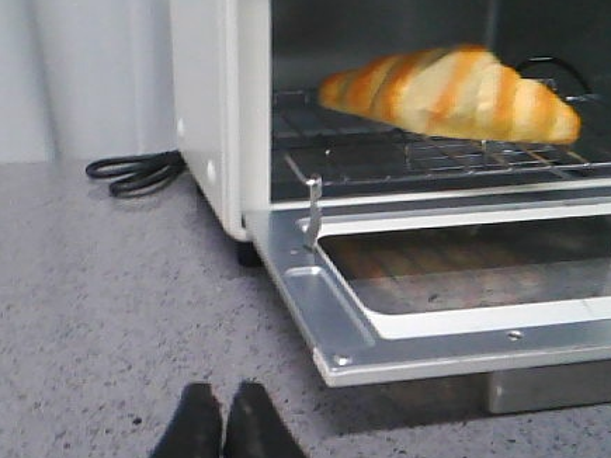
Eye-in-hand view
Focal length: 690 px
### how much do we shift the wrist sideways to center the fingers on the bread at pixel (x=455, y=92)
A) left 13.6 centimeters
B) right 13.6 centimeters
B)

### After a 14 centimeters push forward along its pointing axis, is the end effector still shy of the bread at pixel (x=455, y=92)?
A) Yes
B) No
A)

